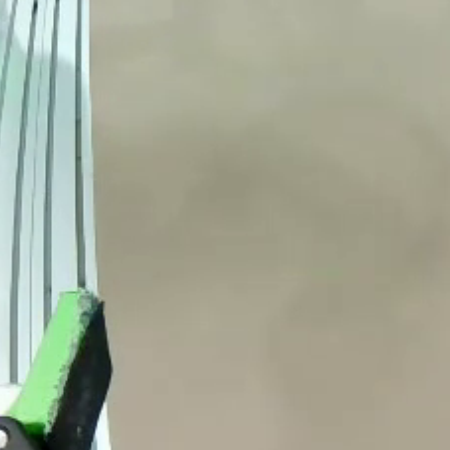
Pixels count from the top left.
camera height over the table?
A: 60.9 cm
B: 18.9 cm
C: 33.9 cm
C
